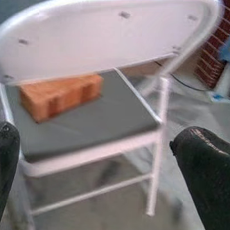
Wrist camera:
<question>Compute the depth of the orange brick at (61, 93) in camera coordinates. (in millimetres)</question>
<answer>Looks like 605 millimetres.</answer>
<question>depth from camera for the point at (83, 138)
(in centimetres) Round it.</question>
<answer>Close to 60 centimetres.</answer>
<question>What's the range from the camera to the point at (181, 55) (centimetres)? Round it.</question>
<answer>The depth is 62 centimetres.</answer>
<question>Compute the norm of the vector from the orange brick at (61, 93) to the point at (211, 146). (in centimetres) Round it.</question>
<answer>Approximately 54 centimetres.</answer>
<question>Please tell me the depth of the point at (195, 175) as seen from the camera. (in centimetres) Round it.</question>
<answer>Roughly 9 centimetres from the viewpoint.</answer>
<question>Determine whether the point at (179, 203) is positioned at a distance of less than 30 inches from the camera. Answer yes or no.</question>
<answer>No</answer>
